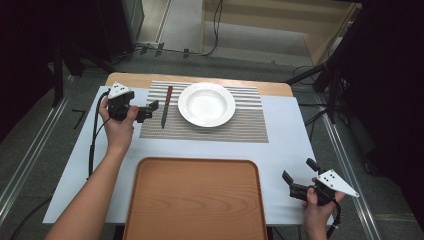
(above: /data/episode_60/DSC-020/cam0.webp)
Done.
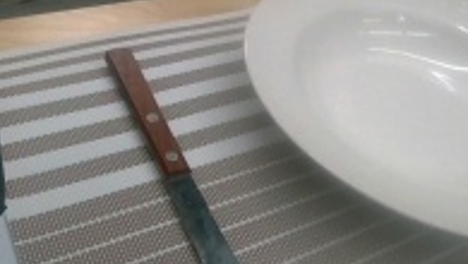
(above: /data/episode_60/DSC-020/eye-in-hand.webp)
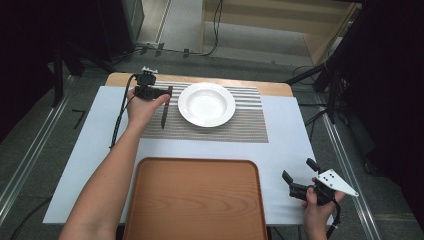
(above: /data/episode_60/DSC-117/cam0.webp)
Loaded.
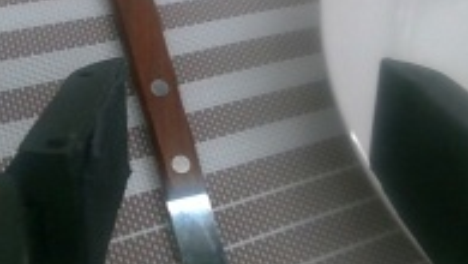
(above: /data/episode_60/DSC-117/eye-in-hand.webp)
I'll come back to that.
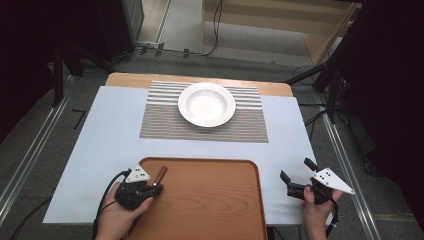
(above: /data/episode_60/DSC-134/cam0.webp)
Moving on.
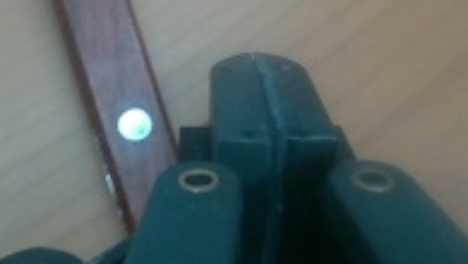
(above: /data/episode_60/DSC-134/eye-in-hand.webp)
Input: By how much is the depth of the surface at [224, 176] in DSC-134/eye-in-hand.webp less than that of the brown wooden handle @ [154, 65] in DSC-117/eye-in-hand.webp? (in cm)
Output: 10.2cm
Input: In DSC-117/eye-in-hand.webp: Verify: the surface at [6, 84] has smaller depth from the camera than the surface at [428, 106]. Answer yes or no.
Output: No
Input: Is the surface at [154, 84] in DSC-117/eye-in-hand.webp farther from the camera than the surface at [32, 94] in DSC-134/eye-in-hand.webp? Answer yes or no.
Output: Yes
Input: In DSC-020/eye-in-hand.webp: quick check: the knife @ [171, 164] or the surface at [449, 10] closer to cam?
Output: The knife @ [171, 164]
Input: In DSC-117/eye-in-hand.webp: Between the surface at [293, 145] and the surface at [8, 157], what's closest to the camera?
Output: The surface at [8, 157]
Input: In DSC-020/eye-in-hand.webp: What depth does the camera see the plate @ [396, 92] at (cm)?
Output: 33.0cm
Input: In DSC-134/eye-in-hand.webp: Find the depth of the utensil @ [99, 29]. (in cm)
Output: 9.4cm
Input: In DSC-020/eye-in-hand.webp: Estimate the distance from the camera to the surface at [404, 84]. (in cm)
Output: 33.6cm
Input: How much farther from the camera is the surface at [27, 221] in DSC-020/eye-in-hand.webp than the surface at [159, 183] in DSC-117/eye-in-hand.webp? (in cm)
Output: 5.4cm
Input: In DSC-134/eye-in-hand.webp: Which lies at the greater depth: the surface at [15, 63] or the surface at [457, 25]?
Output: The surface at [457, 25]
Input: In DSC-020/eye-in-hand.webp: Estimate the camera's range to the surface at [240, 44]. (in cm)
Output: 34.8cm
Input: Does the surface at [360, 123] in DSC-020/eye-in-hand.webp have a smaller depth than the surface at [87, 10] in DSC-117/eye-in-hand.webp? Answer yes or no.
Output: No
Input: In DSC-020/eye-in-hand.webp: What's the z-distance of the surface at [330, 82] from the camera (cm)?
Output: 31.9cm
